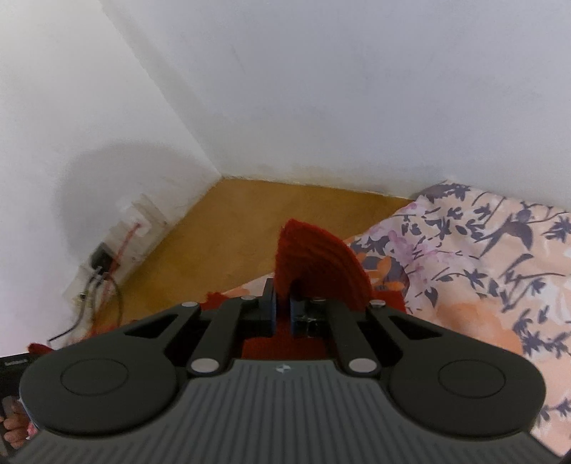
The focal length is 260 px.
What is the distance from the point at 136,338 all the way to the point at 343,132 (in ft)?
0.84

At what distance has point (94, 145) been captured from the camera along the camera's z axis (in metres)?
0.38

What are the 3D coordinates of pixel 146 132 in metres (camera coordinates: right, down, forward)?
(-0.255, -0.171, 0.437)

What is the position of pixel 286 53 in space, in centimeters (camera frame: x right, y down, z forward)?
(0.2, -16.2, 22.1)

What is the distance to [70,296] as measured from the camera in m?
0.38

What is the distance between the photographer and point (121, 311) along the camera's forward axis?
1.288 feet

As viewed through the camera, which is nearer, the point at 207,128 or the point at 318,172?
the point at 318,172

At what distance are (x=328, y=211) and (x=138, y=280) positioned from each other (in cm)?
36.0

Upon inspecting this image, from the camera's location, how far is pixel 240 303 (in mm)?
93

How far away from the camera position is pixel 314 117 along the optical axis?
0.27 meters

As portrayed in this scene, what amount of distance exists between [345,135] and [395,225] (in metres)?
0.10

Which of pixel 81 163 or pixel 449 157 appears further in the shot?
pixel 81 163

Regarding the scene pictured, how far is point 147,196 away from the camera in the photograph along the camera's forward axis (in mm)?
465

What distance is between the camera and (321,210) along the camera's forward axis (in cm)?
32.7

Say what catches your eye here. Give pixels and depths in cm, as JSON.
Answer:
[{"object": "floral bedsheet", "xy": [482, 271], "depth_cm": 15.2}]

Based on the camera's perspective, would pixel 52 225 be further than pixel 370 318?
Yes

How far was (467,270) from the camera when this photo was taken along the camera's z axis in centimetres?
16.0

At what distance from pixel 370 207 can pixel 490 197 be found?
14.1 cm
